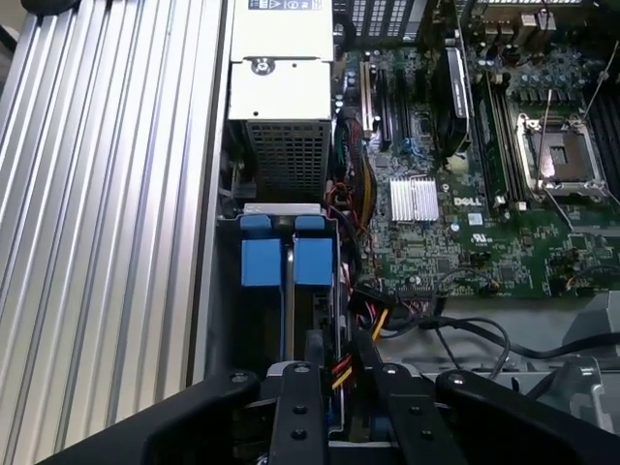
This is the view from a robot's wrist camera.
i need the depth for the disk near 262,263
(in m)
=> 0.214
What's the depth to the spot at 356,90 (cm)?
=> 41.1
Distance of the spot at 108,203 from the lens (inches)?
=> 15.7
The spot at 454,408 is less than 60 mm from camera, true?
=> No.
